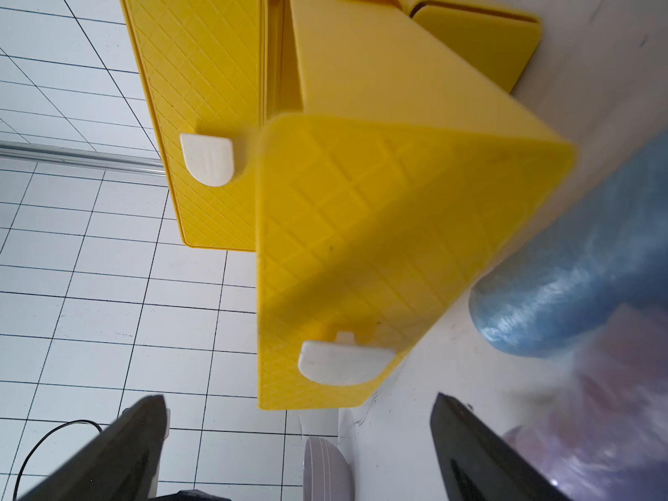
So how far is the surface at column 512, row 431 from the surface at column 262, row 464 in m? Digits only.
Answer: 0.571
In this image, which is closer: the surface at column 262, row 464 or the surface at column 216, row 86?
Answer: surface at column 216, row 86
am i right that the surface at column 456, row 288 is further from camera than the surface at column 32, row 365
Answer: No
If I'm looking through this camera, how far away is the surface at column 142, row 315 in m? Digits only.
Answer: 0.574
please estimate depth for the surface at column 512, row 431
Measure in m. Digits only.
Answer: 0.133
